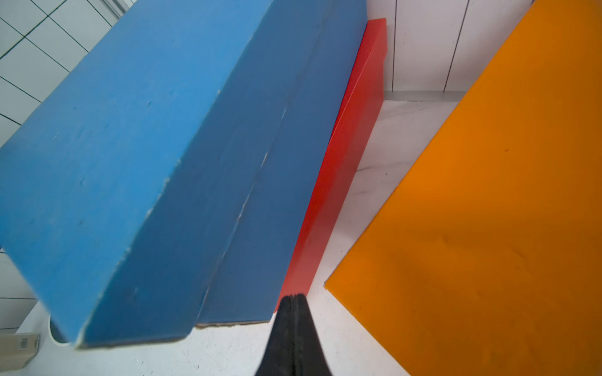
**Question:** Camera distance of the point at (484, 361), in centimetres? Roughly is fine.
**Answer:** 11 cm

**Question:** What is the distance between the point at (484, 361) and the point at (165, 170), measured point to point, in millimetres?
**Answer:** 171 mm

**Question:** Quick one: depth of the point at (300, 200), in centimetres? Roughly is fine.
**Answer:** 16 cm

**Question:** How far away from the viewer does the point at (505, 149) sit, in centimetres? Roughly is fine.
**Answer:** 15 cm

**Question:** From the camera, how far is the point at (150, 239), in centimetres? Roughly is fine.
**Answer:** 7 cm

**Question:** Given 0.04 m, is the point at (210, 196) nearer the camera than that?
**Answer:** nope

